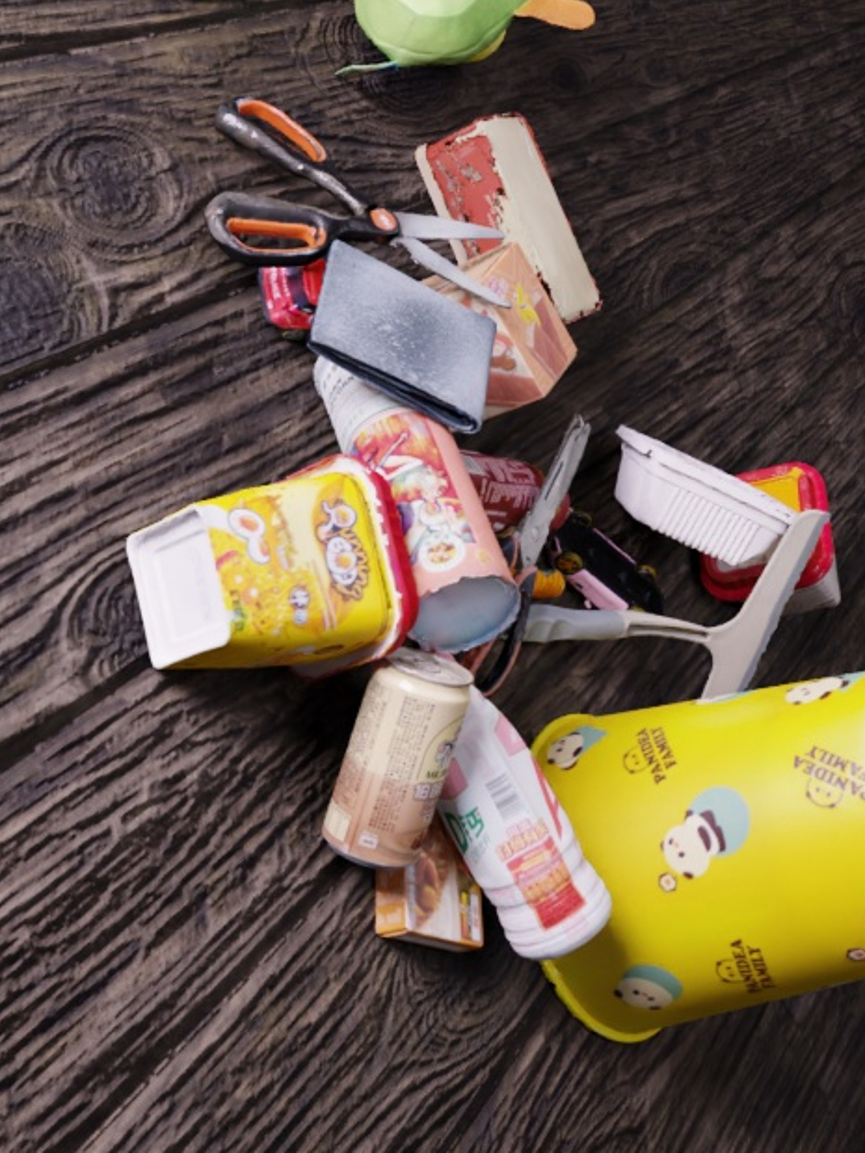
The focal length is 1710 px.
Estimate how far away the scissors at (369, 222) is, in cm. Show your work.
Opposite edges: (223, 133), (491, 288)
True size parallel to the image plane ≈ 20.0 cm
Size in pixels = √((491 - 223)² + (288 - 133)²) = 310 px
Distance from the camera = focal length · true size / size in pixels = 1710 · 20.0 / 310 = 110.3 cm
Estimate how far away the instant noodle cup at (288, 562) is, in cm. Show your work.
Opposite edges: (127, 559), (409, 560)
True size parallel to the image plane ≈ 15.4 cm
Size in pixels = √((409 - 127)² + (560 - 559)²) = 282 px
Distance from the camera = focal length · true size / size in pixels = 1710 · 15.4 / 282 = 93.4 cm
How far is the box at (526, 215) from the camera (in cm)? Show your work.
Opposite edges: (483, 117), (569, 323)
True size parallel to the image plane ≈ 17.1 cm
Size in pixels = √((569 - 483)² + (323 - 117)²) = 223 px
Distance from the camera = focal length · true size / size in pixels = 1710 · 17.1 / 223 = 131.1 cm
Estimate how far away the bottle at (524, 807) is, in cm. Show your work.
Opposite edges: (469, 691), (601, 929)
True size parallel to the image plane ≈ 16.4 cm
Size in pixels = √((601 - 469)² + (929 - 691)²) = 272 px
Distance from the camera = focal length · true size / size in pixels = 1710 · 16.4 / 272 = 103.1 cm
